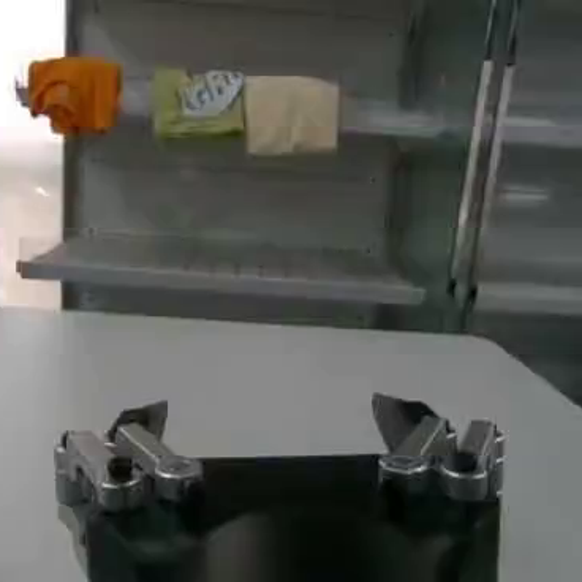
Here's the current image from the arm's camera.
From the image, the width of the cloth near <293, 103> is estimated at 19.2cm.
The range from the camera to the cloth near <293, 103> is 107.0cm.
